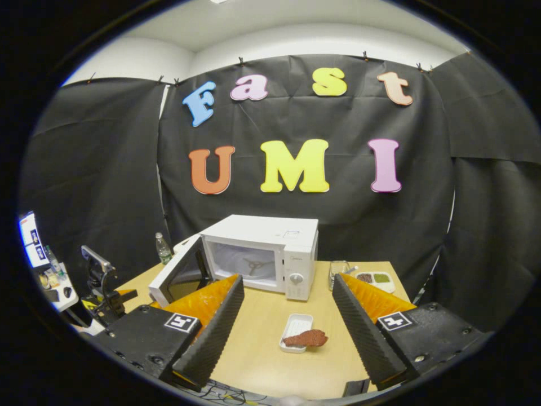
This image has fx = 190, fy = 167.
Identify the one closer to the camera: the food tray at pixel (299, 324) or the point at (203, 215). The food tray at pixel (299, 324), it seems.
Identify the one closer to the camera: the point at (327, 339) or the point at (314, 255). The point at (327, 339), it seems.
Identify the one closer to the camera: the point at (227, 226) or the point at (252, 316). The point at (252, 316), it seems.
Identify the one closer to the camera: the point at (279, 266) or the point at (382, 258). The point at (279, 266), it seems.
